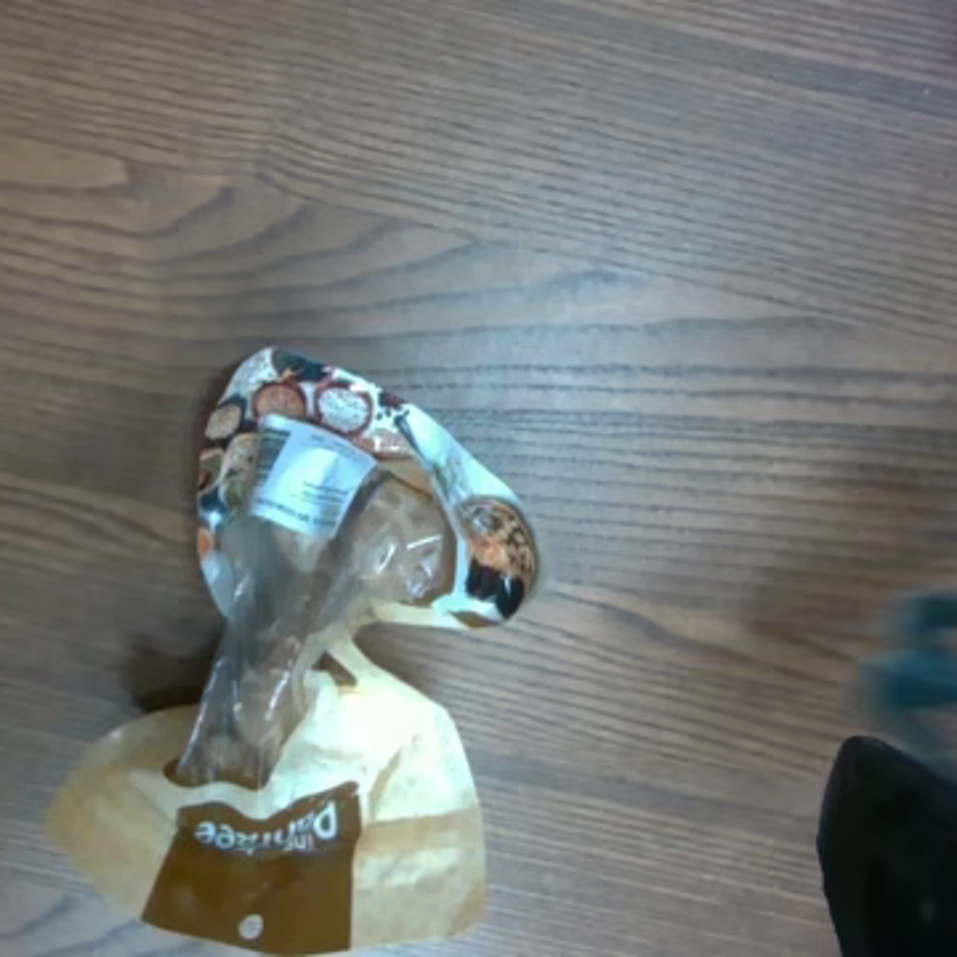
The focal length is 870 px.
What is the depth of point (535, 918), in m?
0.35
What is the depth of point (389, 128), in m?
0.32
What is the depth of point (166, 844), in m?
0.29
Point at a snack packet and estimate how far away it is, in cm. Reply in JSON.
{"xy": [261, 814], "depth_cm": 28.8}
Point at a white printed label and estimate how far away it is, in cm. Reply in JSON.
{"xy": [315, 466], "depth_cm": 29.0}
